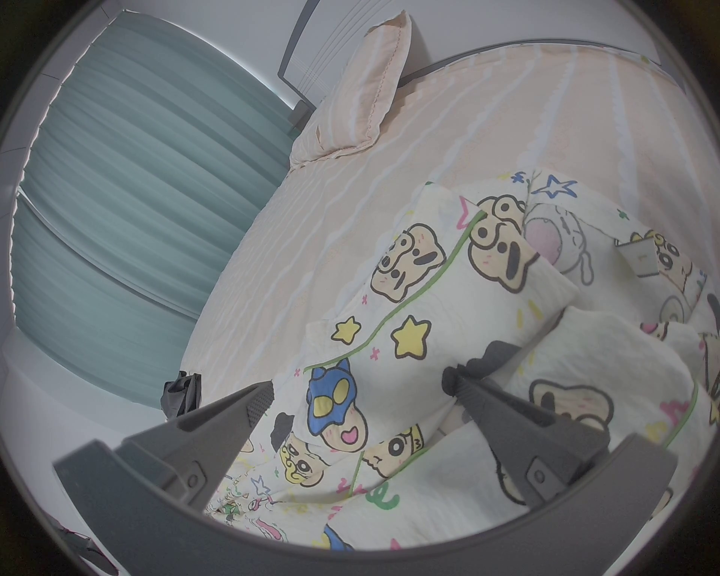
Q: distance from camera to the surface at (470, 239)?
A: 8.6 cm
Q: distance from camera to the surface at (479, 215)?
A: 8.6 cm
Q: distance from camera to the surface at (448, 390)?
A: 8.2 cm
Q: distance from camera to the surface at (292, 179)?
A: 69.4 cm
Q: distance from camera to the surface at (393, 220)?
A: 17.0 cm
